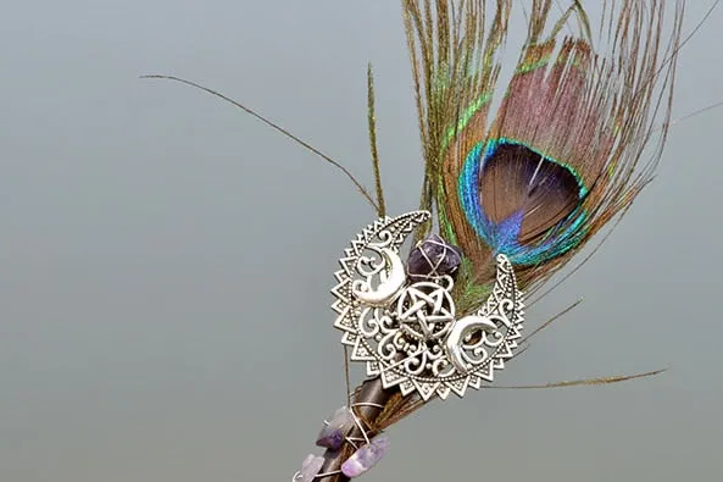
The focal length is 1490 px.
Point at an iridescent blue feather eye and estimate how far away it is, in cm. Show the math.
Pixel: (522, 201)
Opposite edges: (467, 155), (574, 247)
Apparent span = sqrt((574 - 467)^2 + (247 - 155)^2) = 141 px
True span: about 3.0 cm
Depth = focal length * true span / apparent span = 1490 * 3.0 / 141 = 31.7 cm
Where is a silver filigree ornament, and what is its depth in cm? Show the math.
Pixel: (420, 317)
Opposite edges: (339, 261), (502, 366)
Apparent span = sqrt((502 - 339)^2 + (366 - 261)^2) = 194 px
True span: about 4.0 cm
Depth = focal length * true span / apparent span = 1490 * 4.0 / 194 = 30.7 cm
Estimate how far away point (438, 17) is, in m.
0.311
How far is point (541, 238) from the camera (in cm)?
31.7
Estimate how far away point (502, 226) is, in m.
0.316
